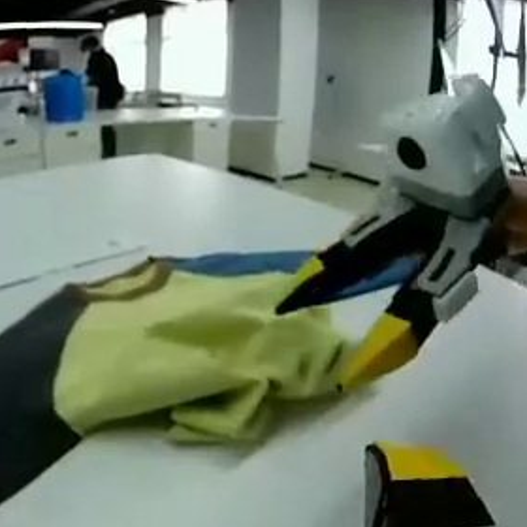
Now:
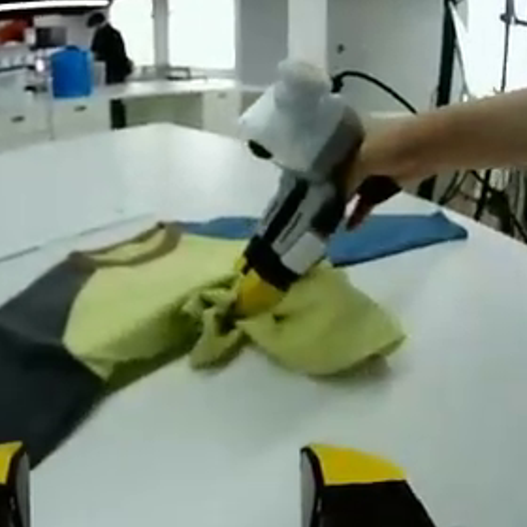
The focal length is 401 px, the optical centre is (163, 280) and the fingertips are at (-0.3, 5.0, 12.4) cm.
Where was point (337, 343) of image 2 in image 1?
[312, 378]
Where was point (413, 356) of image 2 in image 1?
[386, 389]
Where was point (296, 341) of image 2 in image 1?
[275, 378]
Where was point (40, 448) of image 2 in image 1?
[30, 475]
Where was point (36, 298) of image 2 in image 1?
[32, 329]
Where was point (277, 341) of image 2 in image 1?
[258, 378]
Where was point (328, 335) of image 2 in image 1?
[304, 370]
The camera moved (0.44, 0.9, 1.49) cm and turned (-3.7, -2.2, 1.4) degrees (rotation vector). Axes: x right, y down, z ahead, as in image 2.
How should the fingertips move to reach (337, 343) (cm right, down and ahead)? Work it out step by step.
In image 1: (312, 378)
Lens distortion: too large to triangulate
Depth by eye ≈ 26.1 cm
Right of the camera ≈ 12.3 cm
Down from the camera ≈ 4.4 cm
From the fingertips = (right, down, depth) − fingertips = (12.3, 4.4, 26.1) − (-0.3, 5.0, 12.4) = (12.6, -0.6, 13.7) cm
Would the fingertips close on that exact spot? no
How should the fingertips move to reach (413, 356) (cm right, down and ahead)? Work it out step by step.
In image 1: (386, 389)
Lens distortion: too large to triangulate
Depth by eye ≈ 28.1 cm
Right of the camera ≈ 20.7 cm
Down from the camera ≈ 6.3 cm
From the fingertips = (right, down, depth) − fingertips = (20.7, 6.3, 28.1) − (-0.3, 5.0, 12.4) = (21.0, 1.3, 15.7) cm
Would the fingertips close on that exact spot? no
